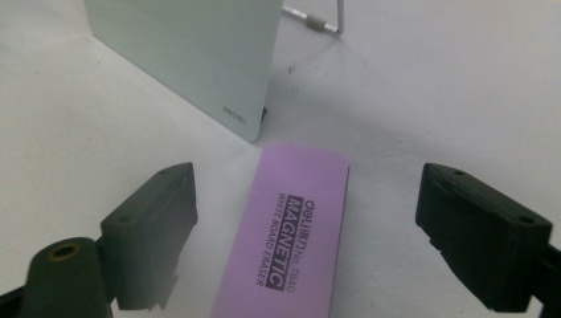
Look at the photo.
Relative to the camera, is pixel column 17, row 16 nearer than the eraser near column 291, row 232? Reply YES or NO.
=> NO.
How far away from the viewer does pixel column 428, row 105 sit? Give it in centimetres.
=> It's roughly 21.7 cm from the lens.
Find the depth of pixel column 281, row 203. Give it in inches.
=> Roughly 5.9 in from the viewpoint.
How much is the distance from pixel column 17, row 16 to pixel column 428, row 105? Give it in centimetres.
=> About 40.8 cm.
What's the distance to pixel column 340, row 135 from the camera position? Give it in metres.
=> 0.205 m or so.
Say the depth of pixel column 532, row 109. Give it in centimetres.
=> It's roughly 21.1 cm from the lens.
